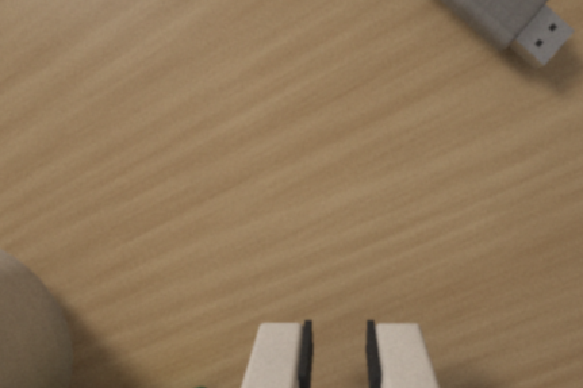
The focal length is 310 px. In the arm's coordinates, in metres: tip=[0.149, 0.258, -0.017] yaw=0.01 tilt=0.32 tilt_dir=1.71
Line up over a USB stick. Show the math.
USB stick: pixel (503, 10)
Spot straight below the gripper: (341, 307)
Gap right in the picture ≈ 0.047 m
Gap up in the picture ≈ 0.095 m
Picture right, in the arm's axes = (cos(yaw), sin(yaw)) = (cos(0.01), sin(0.01)) = (1.000, 0.010)
Picture up, in the arm's axes = (-sin(yaw), cos(yaw)) = (-0.010, 1.000)
Move = gap right · picture right + gap up · picture up = 0.047 · (1.000, 0.010) + 0.095 · (-0.010, 1.000) = (0.046, 0.095) m
Target = tip + move = (0.149, 0.258) + (0.046, 0.095) = (0.195, 0.353) m
Distance to move = √(0.046² + 0.095²) = 0.106 m
Lined up before moving (within 0.02 m)? 0.106 ≥ 0.02, so no
